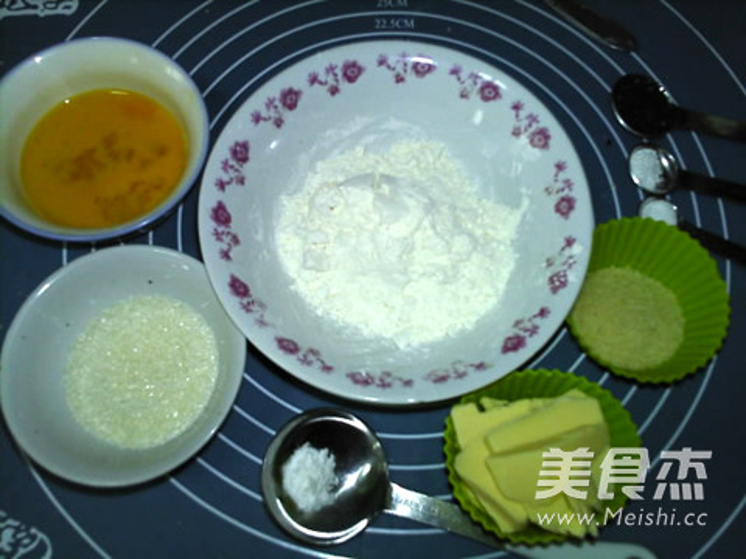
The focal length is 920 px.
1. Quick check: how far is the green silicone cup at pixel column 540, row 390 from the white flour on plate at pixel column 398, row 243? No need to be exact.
~10cm
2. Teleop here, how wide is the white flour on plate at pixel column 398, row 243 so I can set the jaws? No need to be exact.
~11cm
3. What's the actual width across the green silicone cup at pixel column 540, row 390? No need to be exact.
~8cm
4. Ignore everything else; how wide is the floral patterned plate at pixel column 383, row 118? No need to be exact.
~19cm
